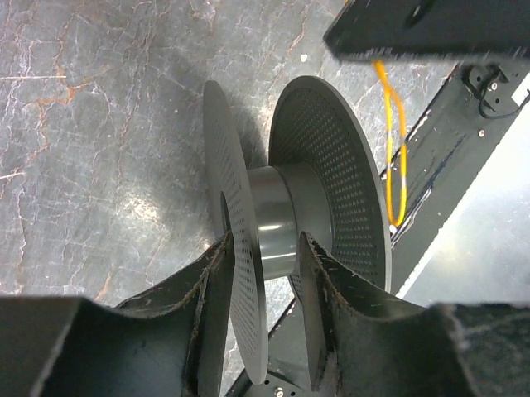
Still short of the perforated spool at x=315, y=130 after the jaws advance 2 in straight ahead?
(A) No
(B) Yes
B
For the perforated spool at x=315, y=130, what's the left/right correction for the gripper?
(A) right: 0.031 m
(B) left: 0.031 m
A
